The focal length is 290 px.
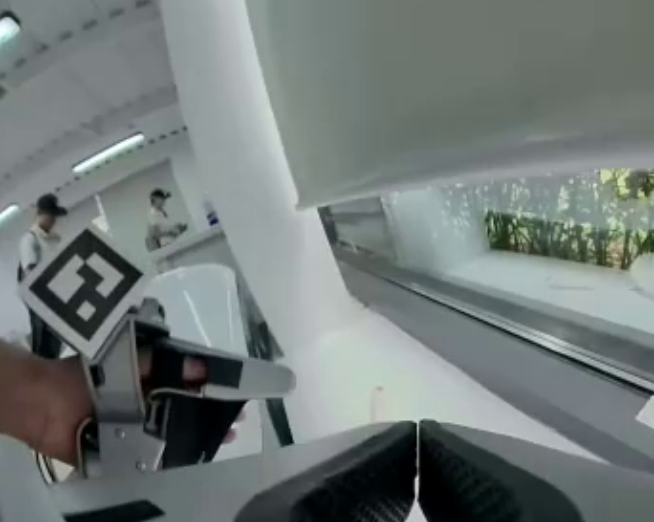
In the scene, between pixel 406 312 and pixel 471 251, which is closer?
pixel 406 312

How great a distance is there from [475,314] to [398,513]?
0.429 meters

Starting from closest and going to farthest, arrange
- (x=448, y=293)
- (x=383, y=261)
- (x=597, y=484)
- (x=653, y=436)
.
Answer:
1. (x=597, y=484)
2. (x=653, y=436)
3. (x=448, y=293)
4. (x=383, y=261)

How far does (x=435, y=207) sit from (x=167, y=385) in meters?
0.762

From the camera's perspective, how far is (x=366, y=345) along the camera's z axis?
59.6 cm

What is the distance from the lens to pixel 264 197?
0.674 meters

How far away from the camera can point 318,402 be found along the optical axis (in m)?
0.486

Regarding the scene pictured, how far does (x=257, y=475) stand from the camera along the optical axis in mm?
67

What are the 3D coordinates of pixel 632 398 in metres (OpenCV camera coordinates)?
(0.296, 0.142, 0.166)

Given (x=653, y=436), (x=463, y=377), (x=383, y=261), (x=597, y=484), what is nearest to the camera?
(x=597, y=484)

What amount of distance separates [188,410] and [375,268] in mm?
759

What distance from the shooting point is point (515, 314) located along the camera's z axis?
38.9 centimetres

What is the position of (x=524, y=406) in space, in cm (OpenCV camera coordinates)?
(22.9, 17.9, 26.7)

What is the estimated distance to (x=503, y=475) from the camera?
2.03 inches

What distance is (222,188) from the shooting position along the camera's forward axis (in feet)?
2.174

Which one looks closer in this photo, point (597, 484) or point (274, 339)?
point (597, 484)

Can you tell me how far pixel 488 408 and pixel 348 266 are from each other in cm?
76.2

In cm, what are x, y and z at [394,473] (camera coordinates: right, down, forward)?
(1.9, 7.0, 8.0)

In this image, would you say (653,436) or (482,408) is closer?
(653,436)

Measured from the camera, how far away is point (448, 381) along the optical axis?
38.9 cm

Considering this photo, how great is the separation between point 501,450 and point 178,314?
1150 mm

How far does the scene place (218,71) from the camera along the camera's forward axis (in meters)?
0.606

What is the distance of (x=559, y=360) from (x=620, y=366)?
2.99 inches
